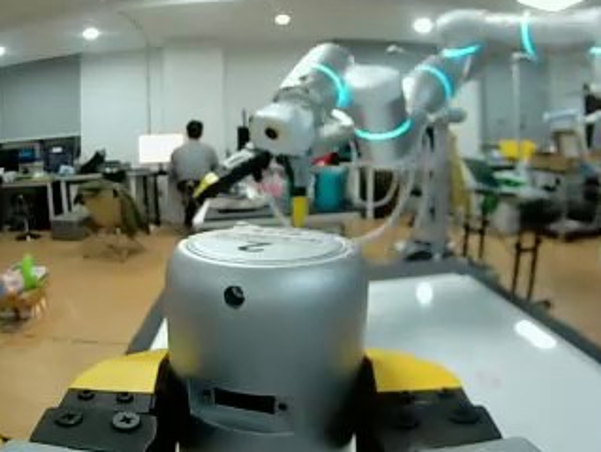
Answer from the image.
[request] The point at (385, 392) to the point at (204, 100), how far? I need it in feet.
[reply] 17
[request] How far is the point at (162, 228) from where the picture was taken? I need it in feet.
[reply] 16
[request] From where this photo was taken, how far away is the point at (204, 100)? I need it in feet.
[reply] 16
